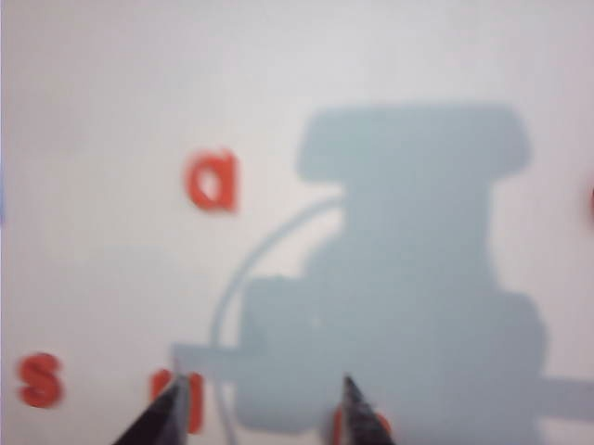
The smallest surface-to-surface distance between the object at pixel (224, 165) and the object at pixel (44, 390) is 4 inches.
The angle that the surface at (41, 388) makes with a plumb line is 88 deg.
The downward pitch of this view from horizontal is 77 deg.
